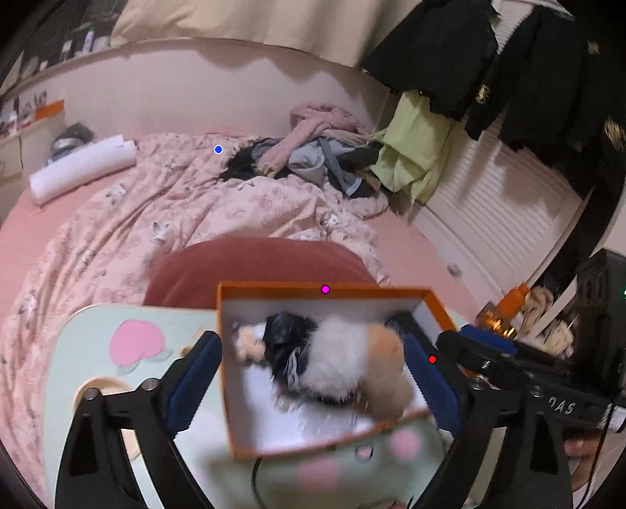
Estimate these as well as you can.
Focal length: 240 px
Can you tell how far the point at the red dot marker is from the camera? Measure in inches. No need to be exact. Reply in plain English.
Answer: Depth: 3 in.
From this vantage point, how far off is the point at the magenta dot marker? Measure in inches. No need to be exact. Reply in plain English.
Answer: Close to 9 in.
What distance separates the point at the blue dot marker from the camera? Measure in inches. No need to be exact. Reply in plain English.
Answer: Its depth is about 34 in.
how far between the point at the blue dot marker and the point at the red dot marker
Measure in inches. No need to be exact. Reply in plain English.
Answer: Around 41 in, point to point.
